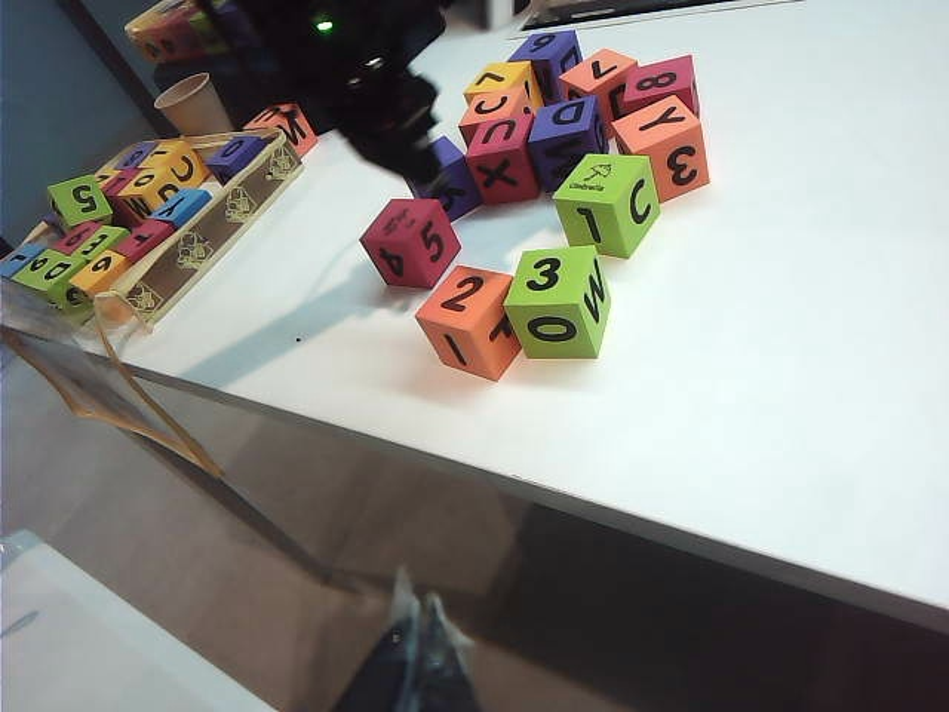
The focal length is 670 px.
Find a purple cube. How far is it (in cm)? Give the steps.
Pixel: (552, 52)
Edge pixels: (536, 76), (577, 42)
Size in the image = √((577 - 536)² + (76 - 42)²) = 53 px
True size ≈ 5.2 cm
Depth = focal length · true size / size in the image = 670 · 5.2 / 53 = 65.7 cm
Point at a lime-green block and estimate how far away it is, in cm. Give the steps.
Pixel: (608, 200)
Edge pixels: (556, 206), (659, 206)
Size in the image = 659 - 556 = 103 px
True size ≈ 7.5 cm
Depth = focal length · true size / size in the image = 670 · 7.5 / 103 = 48.8 cm
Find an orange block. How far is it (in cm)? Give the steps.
Pixel: (463, 319)
Edge pixels: (456, 366), (488, 271)
Size in the image = √((488 - 456)² + (366 - 271)²) = 100 px
True size ≈ 6.8 cm
Depth = focal length · true size / size in the image = 670 · 6.8 / 100 = 45.6 cm
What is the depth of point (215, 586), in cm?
139.5
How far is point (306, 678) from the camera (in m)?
1.188
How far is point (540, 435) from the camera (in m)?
0.403
